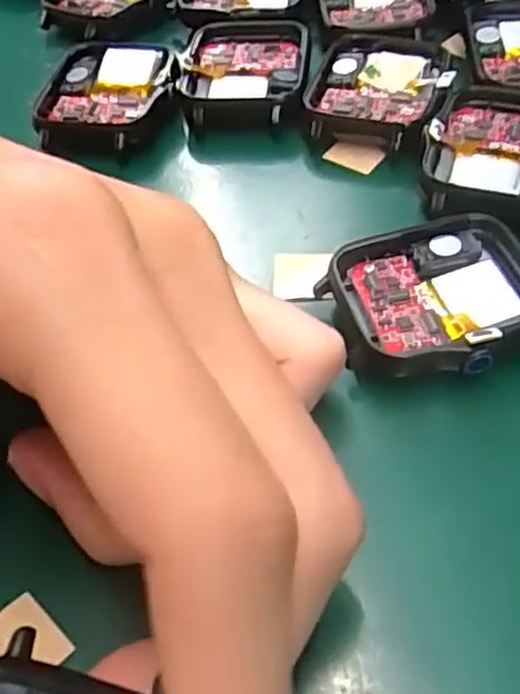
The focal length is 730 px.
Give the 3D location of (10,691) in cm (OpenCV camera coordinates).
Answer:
(-3.4, 4.7, 9.8)

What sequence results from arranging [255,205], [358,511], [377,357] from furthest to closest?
1. [255,205]
2. [377,357]
3. [358,511]

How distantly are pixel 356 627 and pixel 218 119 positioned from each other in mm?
143

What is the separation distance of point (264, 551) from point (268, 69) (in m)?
0.179

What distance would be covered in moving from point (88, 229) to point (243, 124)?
0.428ft

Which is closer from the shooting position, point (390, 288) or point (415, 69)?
point (390, 288)

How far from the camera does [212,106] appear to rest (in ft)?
0.690

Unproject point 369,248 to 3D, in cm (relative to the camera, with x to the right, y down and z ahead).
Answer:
(2.5, -2.3, 16.9)

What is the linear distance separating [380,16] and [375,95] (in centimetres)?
4.7

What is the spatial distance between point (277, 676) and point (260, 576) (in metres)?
0.013

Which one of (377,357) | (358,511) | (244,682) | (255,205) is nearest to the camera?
(244,682)

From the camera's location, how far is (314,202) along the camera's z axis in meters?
0.205

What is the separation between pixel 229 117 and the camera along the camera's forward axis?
8.32 inches

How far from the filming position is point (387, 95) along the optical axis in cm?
20.7

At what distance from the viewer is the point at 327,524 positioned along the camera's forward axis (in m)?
0.103

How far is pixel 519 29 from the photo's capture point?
222 millimetres

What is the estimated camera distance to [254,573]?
82 mm

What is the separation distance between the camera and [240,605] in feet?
0.270

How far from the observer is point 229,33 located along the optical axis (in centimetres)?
23.6

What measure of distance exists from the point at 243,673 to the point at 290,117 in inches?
6.43

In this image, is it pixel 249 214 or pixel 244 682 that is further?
pixel 249 214

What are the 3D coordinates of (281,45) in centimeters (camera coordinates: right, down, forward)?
(0.7, -9.4, 23.0)
